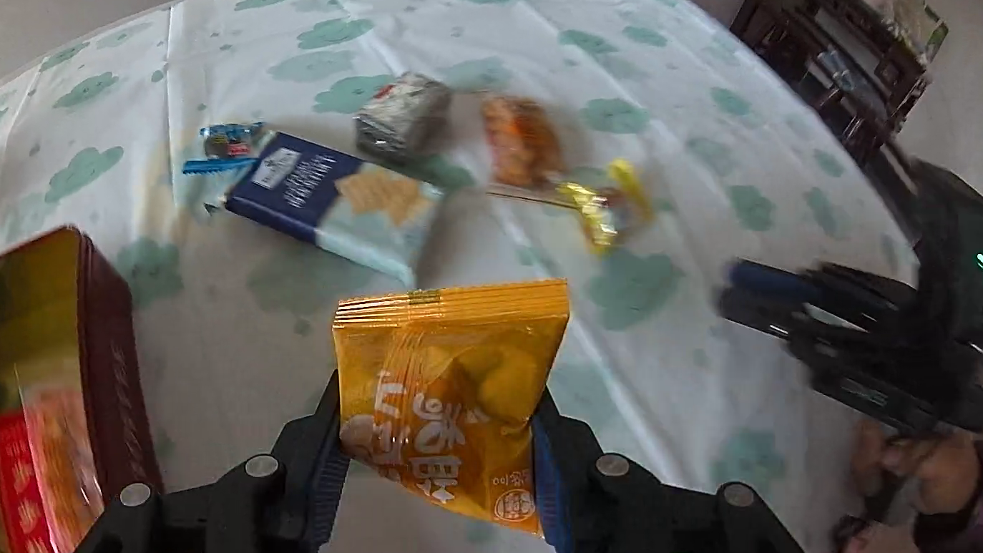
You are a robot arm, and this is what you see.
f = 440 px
1. Is the breadth of the orange snack packet @ 443,373 smaller than 2.6 cm?
No.
2. Depth to the orange snack packet @ 443,373, please. Report lengths in centimetres. Tell me briefly.
The orange snack packet @ 443,373 appears at a camera distance of 9.0 cm.
